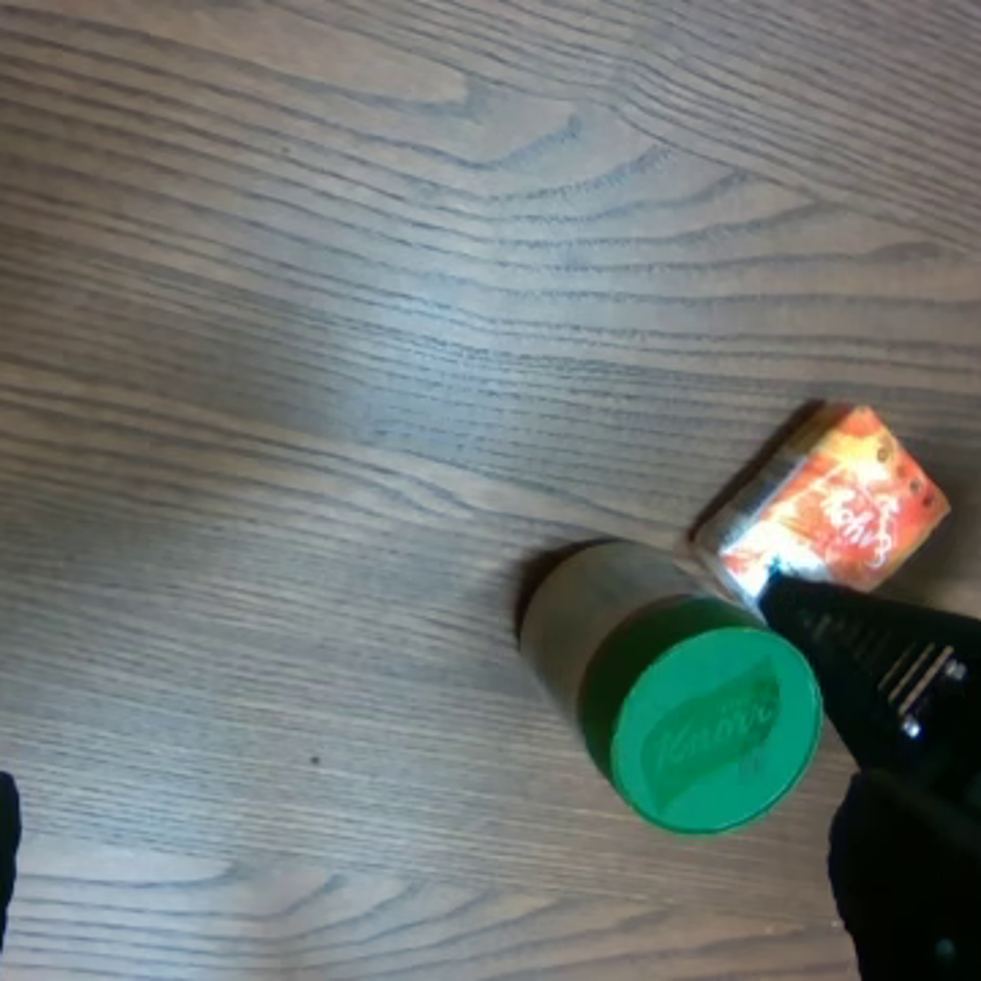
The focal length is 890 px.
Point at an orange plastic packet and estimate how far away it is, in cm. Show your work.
Location: (837, 508)
Edge pixels: (766, 466), (878, 581)
Span in pixels = √((878 − 766)² + (581 − 466)²) = 161 px
Real span ≈ 5.6 cm
Depth = focal length × real span ÷ span in pixels = 890 × 5.6 ÷ 161 = 31.0 cm
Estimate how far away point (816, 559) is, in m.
0.307
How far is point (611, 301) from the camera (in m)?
0.303
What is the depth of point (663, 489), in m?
0.323
